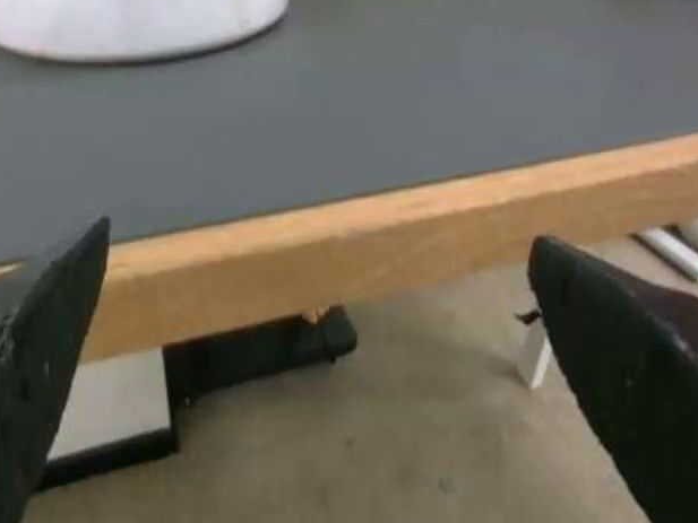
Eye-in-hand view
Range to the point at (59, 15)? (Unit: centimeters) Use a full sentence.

From where the picture was taken, the point at (59, 15) is about 24.6 centimeters away.

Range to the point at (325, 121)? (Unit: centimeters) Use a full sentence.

From where the picture was taken, the point at (325, 121) is about 24.0 centimeters away.

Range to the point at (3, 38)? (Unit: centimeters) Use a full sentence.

From where the picture was taken, the point at (3, 38) is about 26.2 centimeters away.

